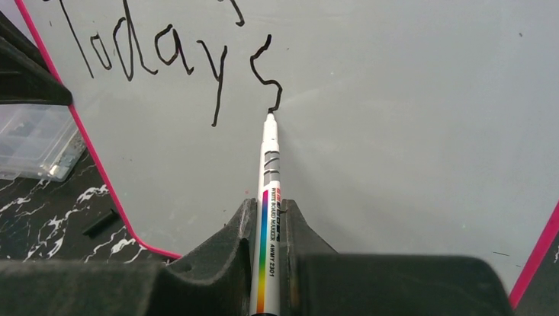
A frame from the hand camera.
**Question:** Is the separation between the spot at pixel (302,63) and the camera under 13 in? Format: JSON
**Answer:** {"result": true}

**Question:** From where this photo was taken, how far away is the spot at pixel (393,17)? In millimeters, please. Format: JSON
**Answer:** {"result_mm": 147}

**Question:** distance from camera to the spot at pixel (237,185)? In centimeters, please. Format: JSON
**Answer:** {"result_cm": 25.1}

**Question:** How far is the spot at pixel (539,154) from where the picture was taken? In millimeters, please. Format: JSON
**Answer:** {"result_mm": 154}

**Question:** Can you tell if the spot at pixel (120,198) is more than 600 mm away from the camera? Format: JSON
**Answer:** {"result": false}

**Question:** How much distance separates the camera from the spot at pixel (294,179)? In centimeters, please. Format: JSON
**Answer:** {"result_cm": 22.5}

